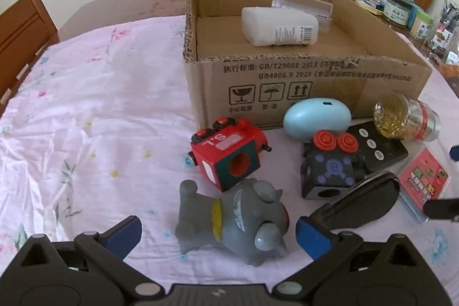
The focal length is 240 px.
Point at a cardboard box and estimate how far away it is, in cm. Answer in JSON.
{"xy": [356, 62], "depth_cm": 15.9}
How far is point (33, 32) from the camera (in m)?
0.371
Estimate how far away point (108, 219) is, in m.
0.170
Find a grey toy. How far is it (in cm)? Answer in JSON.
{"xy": [249, 220], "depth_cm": 12.7}
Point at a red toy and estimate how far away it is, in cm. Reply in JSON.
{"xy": [225, 150], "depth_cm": 15.6}
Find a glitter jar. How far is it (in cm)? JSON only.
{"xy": [401, 117], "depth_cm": 16.6}
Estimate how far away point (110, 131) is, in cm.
21.6
